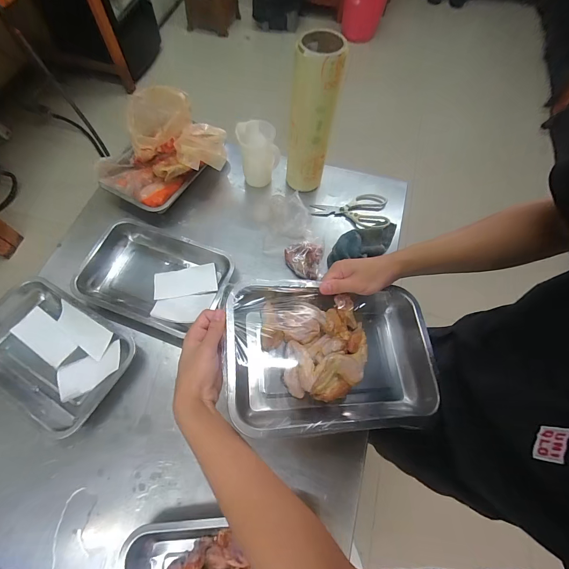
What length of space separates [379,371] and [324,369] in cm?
12.7

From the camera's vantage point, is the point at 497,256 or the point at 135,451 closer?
the point at 497,256

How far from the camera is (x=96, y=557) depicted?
46.1cm

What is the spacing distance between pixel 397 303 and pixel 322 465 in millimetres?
326

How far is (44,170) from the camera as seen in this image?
6.083 feet

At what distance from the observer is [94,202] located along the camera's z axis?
0.769 meters

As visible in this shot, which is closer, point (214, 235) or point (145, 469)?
point (145, 469)

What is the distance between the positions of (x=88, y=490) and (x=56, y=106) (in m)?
2.589

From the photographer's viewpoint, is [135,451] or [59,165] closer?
[135,451]

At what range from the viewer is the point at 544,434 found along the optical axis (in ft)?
0.773

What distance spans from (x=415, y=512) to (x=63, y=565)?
71.7cm

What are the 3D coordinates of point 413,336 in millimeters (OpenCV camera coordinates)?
(209, 86, 497)

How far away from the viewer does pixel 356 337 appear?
44.4cm

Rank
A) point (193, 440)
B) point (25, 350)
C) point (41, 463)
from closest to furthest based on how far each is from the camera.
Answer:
point (193, 440), point (41, 463), point (25, 350)

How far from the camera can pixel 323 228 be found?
78.4 centimetres

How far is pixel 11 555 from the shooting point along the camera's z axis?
456 millimetres

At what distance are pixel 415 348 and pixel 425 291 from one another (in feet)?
1.065

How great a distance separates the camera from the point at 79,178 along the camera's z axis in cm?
196.3

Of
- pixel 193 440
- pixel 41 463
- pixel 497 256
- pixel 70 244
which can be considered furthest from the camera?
pixel 70 244

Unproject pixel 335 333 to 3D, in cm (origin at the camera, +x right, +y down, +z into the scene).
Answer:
(7.5, 7.4, 45.0)

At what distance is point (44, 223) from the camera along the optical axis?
1.792m

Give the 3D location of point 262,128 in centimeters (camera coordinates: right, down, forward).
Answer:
(-5.4, -37.6, 74.3)

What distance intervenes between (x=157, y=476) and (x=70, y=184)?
2.074m
